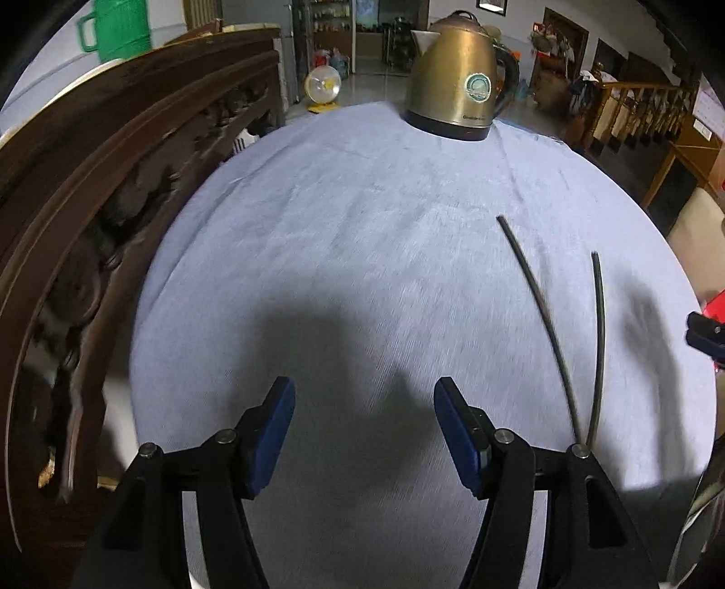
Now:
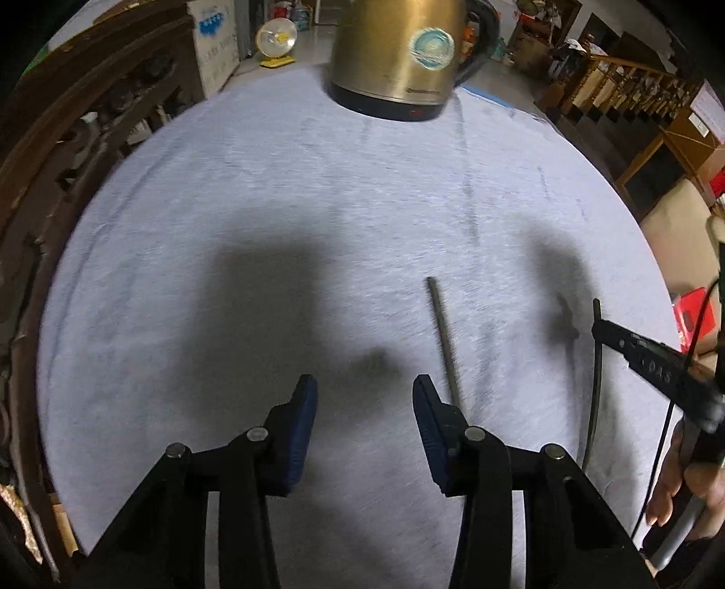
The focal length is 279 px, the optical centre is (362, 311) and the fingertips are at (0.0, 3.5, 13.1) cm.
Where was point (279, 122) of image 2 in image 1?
[375, 136]
